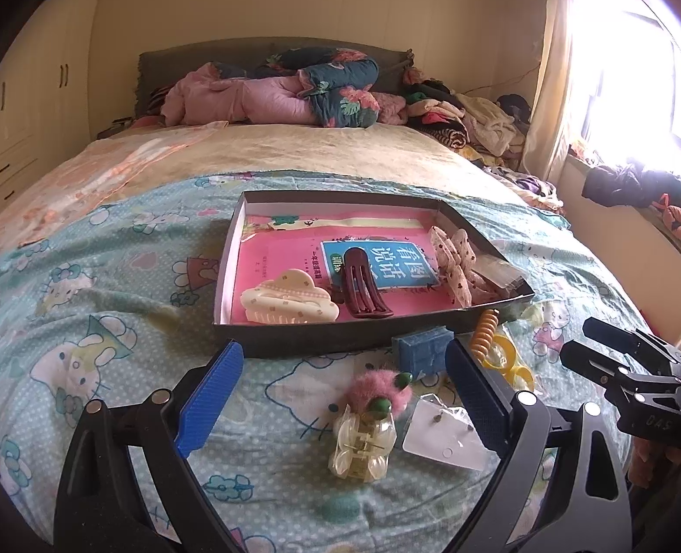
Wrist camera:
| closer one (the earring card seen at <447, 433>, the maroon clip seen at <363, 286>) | earring card |
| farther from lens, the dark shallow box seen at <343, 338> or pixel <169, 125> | pixel <169, 125> |
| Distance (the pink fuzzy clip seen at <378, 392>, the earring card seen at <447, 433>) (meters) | 0.060 |
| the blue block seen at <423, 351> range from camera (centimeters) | 17.4 |
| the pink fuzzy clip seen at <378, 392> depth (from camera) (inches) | 5.9 |
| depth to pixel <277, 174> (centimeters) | 47.0 |
